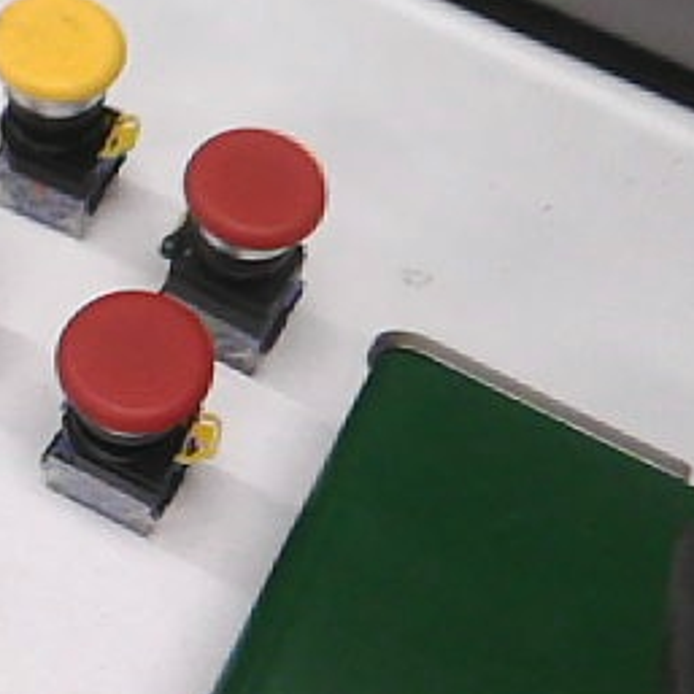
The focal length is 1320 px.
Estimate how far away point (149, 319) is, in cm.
31.8
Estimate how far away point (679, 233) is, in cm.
44.3
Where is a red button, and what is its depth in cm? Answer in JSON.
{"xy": [133, 355], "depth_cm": 31.4}
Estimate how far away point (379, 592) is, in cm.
29.8
